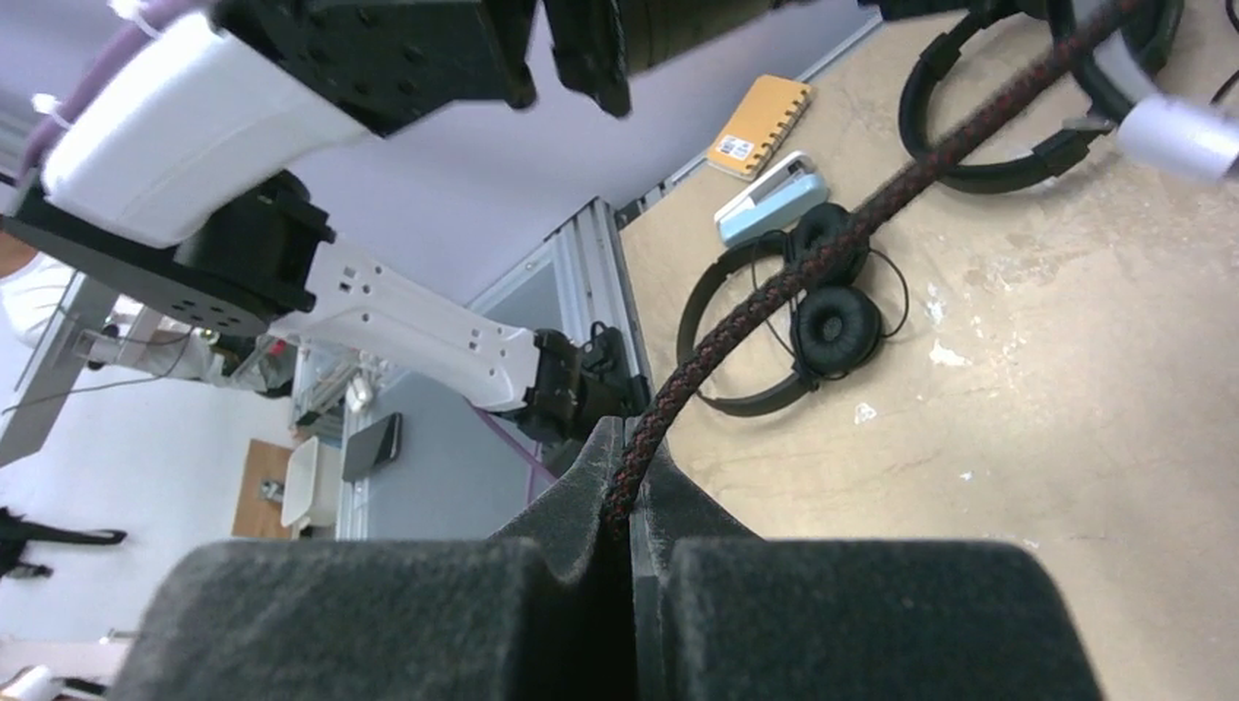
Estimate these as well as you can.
1. To crop the tan notebook out of this picture while leaving the headphones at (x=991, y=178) in, which edge, right or left, should the crop come from?
left
2. If someone named the wrong side of the tan notebook for the headphones from the camera's view, which side would the error say: left or right?
left
3. Pushing the round padded earcup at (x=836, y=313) from its right side in the image, would it travel toward the middle or the edge of the photo?
the middle
